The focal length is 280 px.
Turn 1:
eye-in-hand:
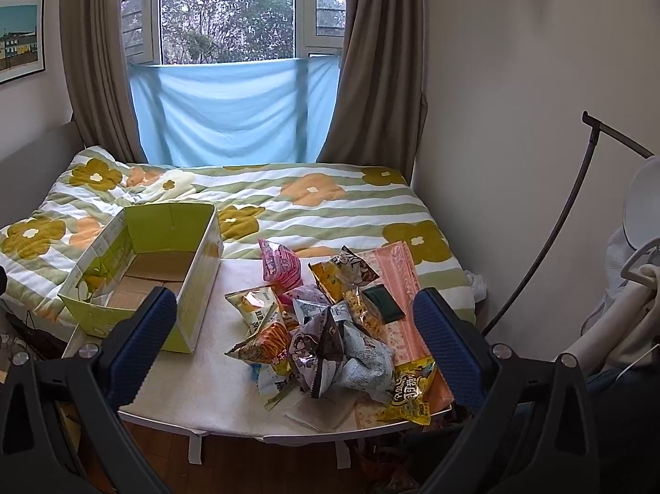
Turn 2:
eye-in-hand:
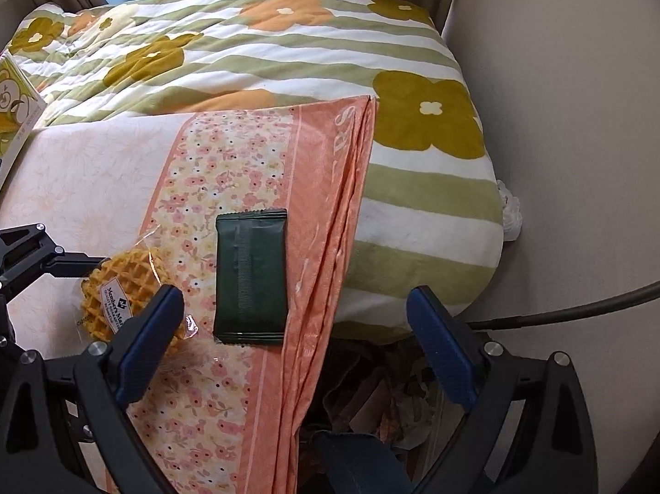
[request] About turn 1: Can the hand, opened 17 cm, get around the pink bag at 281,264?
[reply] Yes
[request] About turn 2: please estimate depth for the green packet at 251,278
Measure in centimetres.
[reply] That's 18.0 cm.
